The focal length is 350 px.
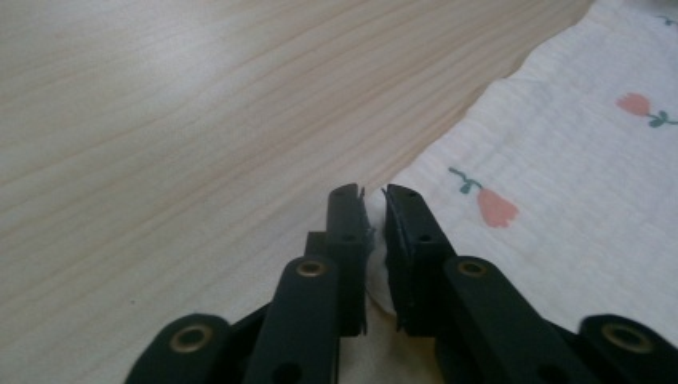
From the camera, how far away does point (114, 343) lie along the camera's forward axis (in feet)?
0.300

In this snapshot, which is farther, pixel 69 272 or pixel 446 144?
pixel 446 144

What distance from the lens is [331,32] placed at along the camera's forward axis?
168 millimetres

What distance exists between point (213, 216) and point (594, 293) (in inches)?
5.09

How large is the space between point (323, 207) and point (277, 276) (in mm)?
28

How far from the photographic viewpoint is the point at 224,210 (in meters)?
0.114

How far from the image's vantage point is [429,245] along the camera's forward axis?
0.073 metres

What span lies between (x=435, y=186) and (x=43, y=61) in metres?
0.161

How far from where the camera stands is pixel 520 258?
0.390 ft

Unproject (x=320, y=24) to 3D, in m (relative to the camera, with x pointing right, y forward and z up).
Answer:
(-0.009, 0.170, 0.082)

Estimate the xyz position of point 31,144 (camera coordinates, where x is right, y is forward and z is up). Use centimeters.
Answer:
(-10.5, 11.8, 1.6)

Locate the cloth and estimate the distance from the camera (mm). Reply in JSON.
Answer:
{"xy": [562, 183], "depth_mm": 138}

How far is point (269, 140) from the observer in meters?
0.131

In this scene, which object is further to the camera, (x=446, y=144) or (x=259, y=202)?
(x=446, y=144)

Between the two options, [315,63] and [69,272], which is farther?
[315,63]

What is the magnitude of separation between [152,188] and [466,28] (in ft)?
0.558

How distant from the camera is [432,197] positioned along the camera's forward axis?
120 mm

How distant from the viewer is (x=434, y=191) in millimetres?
124
